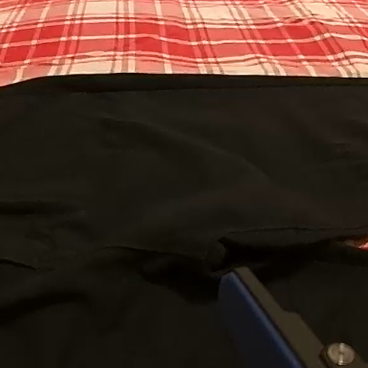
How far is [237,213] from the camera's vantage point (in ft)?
0.68

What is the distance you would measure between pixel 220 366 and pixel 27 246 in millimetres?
120

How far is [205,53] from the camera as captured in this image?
37.1cm

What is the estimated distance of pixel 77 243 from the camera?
20.3cm

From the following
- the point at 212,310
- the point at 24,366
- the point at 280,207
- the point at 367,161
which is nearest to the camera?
the point at 24,366

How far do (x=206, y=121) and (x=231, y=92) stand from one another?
0.164 ft

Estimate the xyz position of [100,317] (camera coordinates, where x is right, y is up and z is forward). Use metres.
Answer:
(-0.036, -0.063, 0.174)

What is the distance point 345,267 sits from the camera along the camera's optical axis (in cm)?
20.4

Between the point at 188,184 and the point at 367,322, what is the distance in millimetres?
134

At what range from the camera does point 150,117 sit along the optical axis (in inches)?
11.35

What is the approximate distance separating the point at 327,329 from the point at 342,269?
0.04 m

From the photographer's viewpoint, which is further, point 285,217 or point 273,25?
point 273,25

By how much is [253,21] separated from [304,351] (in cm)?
41.0

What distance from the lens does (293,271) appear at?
7.85 inches

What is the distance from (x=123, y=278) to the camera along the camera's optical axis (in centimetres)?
18.7

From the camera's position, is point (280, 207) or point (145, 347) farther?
point (280, 207)

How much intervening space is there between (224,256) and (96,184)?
0.10 metres

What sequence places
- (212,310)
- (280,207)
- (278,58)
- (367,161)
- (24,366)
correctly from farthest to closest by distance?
(278,58)
(367,161)
(280,207)
(212,310)
(24,366)

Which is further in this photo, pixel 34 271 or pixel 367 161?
pixel 367 161

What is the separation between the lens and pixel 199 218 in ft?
0.67

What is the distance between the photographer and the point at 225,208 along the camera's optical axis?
209 mm

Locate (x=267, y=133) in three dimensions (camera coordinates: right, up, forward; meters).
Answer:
(0.063, 0.036, 0.286)

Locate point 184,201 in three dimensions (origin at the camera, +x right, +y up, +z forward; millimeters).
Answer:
(0, -9, 217)
